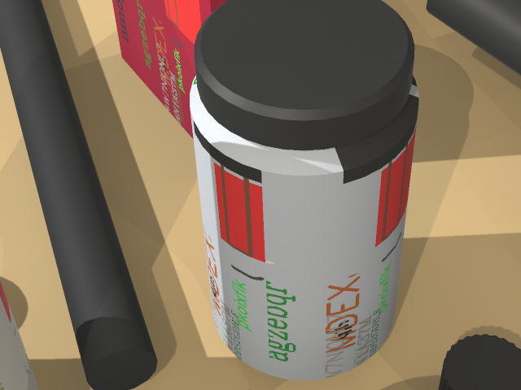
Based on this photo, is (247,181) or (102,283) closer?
(247,181)

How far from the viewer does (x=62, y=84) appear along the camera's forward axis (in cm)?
43.6

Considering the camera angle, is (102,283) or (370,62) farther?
(102,283)

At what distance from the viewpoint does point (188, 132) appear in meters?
0.440

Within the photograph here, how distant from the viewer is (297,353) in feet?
1.099

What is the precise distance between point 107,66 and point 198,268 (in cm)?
13.4

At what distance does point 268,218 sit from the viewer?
287 mm

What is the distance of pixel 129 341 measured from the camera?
1.108ft

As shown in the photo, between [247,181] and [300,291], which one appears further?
[300,291]

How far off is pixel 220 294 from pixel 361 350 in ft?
0.173

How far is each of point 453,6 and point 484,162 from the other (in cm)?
12.9

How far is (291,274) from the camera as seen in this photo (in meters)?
0.304

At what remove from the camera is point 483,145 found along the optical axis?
16.99 inches

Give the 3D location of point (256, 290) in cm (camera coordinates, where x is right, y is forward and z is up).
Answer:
(-0.1, 31.5, -3.0)

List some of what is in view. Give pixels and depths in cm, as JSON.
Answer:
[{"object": "jar", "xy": [304, 177], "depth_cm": 27.2}]

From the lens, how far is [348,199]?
0.282 metres

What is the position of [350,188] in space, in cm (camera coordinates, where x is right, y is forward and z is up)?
(2.5, 27.9, 0.2)

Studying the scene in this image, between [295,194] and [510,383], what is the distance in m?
0.109
